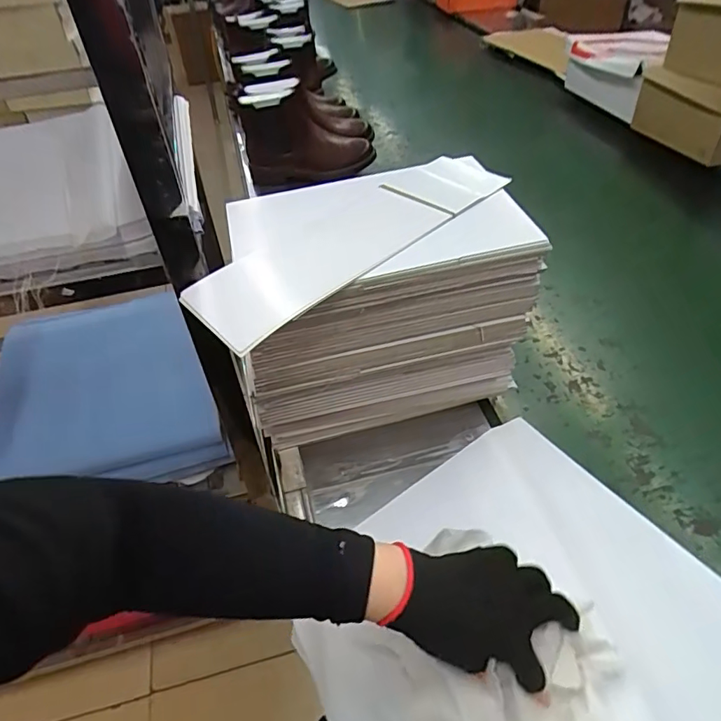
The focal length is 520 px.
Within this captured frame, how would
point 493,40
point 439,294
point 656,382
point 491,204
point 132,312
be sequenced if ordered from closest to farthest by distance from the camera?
point 439,294 < point 491,204 < point 656,382 < point 132,312 < point 493,40

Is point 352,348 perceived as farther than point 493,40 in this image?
No

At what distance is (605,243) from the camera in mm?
976

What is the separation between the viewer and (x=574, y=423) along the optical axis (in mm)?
667

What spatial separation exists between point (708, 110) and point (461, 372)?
2.987 ft

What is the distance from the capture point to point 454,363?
586 millimetres

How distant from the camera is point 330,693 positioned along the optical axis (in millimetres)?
439

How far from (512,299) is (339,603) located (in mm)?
337

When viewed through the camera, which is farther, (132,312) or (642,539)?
(132,312)

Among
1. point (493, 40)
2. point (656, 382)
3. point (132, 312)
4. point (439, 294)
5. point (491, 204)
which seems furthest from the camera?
point (493, 40)

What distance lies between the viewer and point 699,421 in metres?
0.651

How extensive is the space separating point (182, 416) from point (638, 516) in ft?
2.561

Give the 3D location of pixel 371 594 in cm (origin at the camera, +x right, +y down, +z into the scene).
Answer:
(0.7, 16.1, 35.5)

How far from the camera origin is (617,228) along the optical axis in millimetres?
1012

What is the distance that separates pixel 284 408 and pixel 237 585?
0.817 feet

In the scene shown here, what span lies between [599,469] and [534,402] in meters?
0.117

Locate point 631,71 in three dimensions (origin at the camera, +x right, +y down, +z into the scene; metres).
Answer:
(0.687, -0.735, 1.311)

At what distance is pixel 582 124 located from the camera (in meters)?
1.344

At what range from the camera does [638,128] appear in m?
1.207

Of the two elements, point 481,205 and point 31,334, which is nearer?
point 481,205

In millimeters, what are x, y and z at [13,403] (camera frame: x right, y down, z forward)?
(-683, 85, 1017)

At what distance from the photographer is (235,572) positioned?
342 mm
